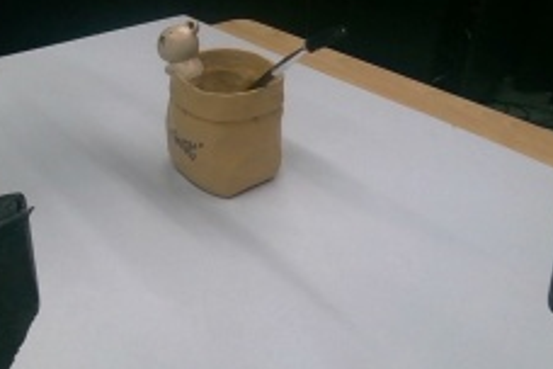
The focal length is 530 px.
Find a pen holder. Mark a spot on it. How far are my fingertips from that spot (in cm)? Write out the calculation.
Where the fingertips would meet: pixel (285, 205), depth ≈ 11.2 cm
Pen holder: pixel (221, 115), depth ≈ 32.0 cm
Forward = object depth − fingertip depth = 32.0 − 11.2 = 20.8 cm
Right of the fingertips ≈ -2.2 cm
Down from the fingertips ≈ -4.2 cm
Straight-line distance = √(forward² + right² + down²) = √(20.8² + (-2.2)² + (-4.2)²) = 21.3 cm
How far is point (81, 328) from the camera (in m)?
0.262
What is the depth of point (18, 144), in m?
0.411
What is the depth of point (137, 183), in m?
0.370
